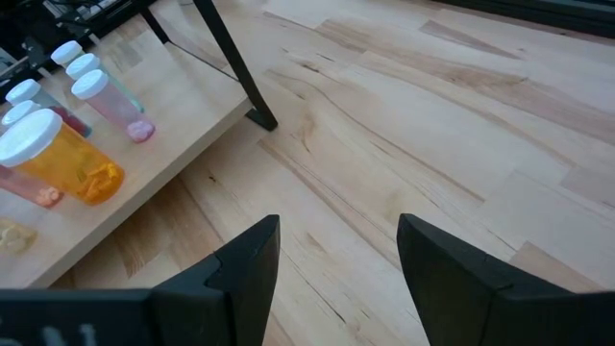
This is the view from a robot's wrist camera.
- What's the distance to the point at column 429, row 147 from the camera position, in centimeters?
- About 23.6 centimeters from the camera.
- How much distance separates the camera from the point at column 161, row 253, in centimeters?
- 25.5 centimeters, roughly.
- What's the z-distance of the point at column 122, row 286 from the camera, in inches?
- Roughly 9.8 inches from the viewpoint.
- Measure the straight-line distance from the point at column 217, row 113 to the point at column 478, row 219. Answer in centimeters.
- 21.4 centimeters
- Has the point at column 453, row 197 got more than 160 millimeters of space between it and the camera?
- Yes
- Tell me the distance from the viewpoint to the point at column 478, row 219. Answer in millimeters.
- Somewhere near 196 millimeters.
